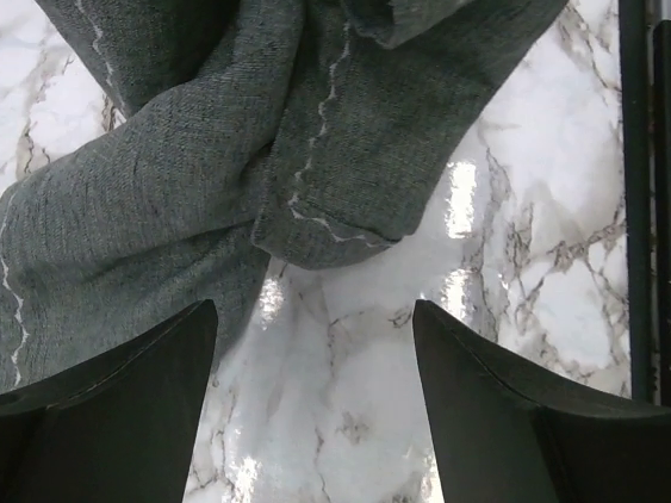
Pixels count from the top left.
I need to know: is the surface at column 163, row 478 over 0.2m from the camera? nope
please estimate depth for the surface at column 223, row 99 Around 0.177m.
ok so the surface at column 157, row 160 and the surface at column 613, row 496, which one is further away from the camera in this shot The surface at column 157, row 160, it's more distant.
